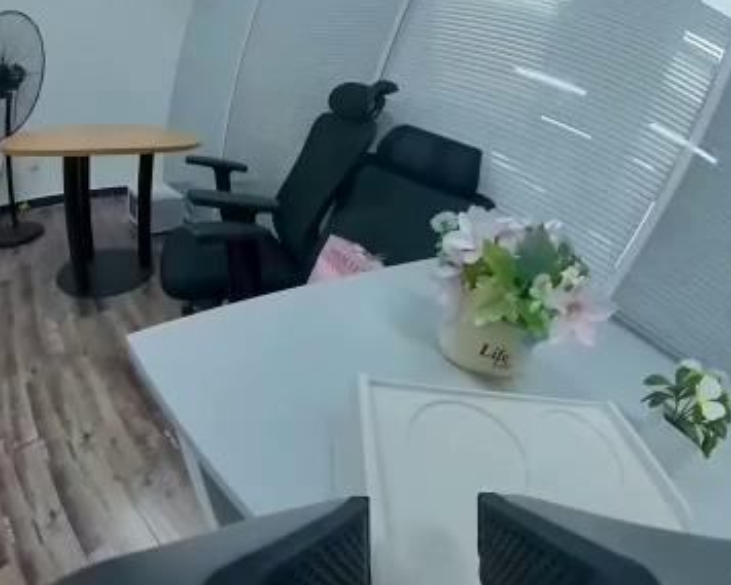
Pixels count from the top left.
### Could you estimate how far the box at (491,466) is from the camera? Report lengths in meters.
Approx. 0.153 m

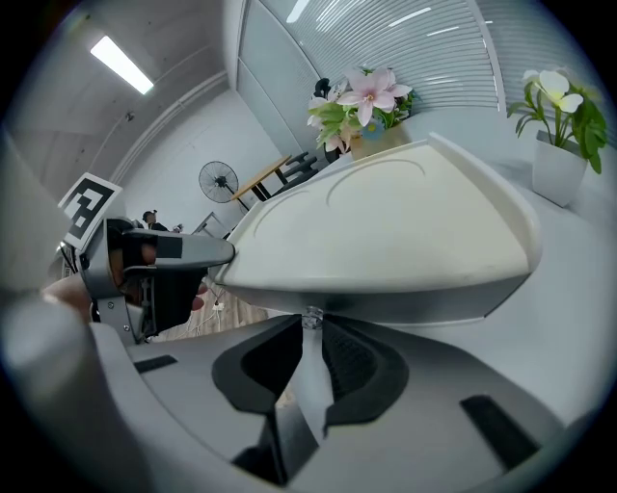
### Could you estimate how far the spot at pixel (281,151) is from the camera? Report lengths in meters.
Approx. 2.683 m

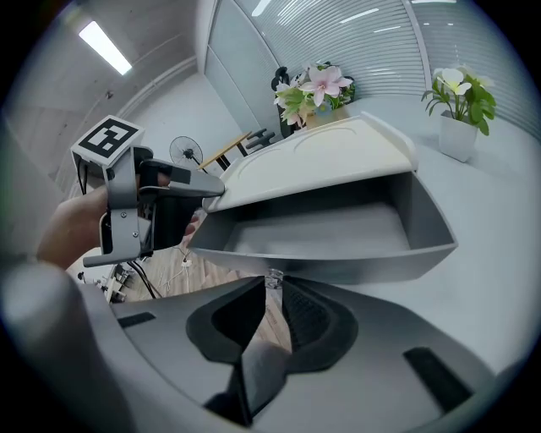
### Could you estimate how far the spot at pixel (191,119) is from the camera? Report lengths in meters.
Approx. 2.205 m

